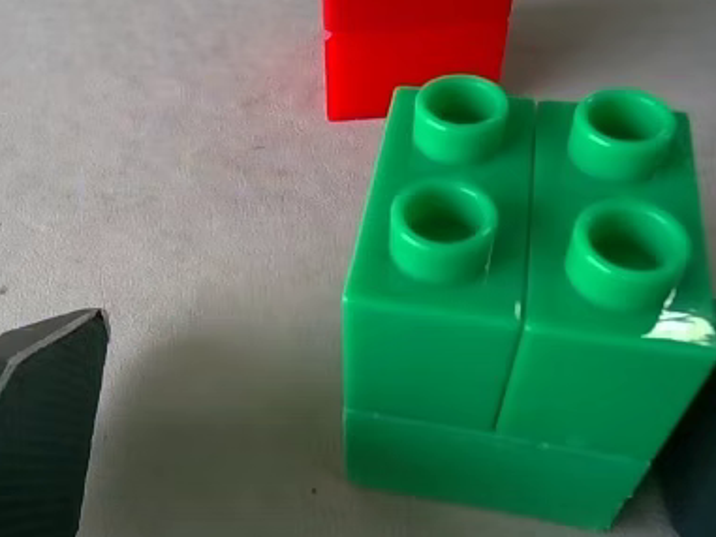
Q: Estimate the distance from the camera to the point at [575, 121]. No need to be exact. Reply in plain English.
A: From the lens, the point at [575, 121] is about 80 millimetres away.
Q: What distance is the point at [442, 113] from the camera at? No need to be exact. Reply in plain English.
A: The point at [442, 113] has a depth from the camera of 85 millimetres.
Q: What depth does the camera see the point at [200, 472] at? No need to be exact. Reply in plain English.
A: The point at [200, 472] is at a depth of 92 millimetres.
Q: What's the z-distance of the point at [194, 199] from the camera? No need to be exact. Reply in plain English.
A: The depth of the point at [194, 199] is 124 millimetres.
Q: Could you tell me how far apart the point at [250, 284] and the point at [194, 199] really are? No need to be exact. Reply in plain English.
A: In the real scene, the point at [250, 284] and the point at [194, 199] are separated by 22 millimetres, point to point.
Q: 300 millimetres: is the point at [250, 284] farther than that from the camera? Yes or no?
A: no
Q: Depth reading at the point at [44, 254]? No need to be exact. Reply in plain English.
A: The camera sees the point at [44, 254] at a depth of 117 millimetres.
